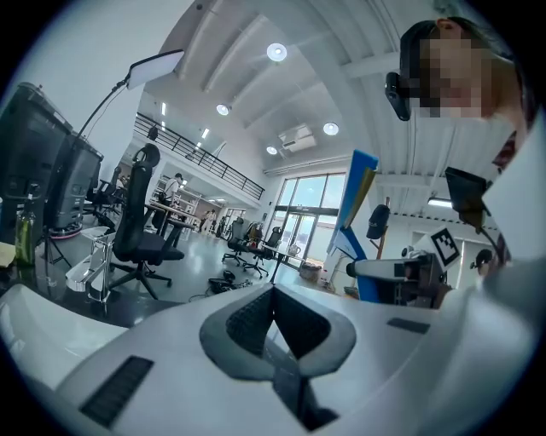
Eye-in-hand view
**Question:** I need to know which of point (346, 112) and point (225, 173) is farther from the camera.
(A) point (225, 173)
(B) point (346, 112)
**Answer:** A

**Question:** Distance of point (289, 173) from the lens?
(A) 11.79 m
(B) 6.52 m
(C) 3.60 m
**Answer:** B

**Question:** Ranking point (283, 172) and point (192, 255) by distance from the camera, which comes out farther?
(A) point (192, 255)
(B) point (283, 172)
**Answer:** B

